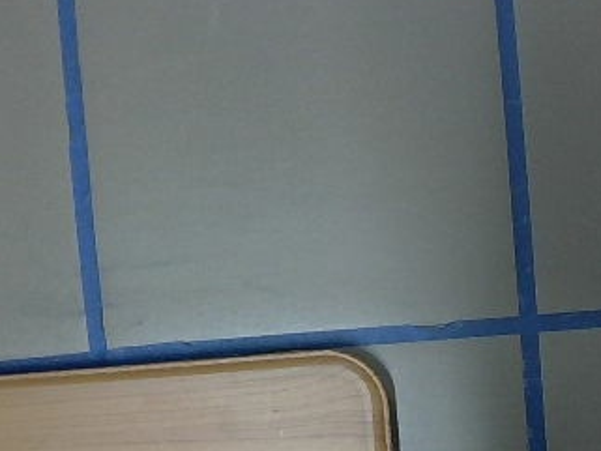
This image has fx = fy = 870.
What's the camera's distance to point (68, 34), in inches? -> Approximately 20.2in.
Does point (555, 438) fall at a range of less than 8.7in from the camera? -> No.
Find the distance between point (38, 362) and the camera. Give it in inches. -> Approximately 20.1in.
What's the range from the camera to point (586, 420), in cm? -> Approximately 46.4cm.
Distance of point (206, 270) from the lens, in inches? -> Approximately 19.6in.
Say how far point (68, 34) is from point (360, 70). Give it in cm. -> Approximately 16.6cm.
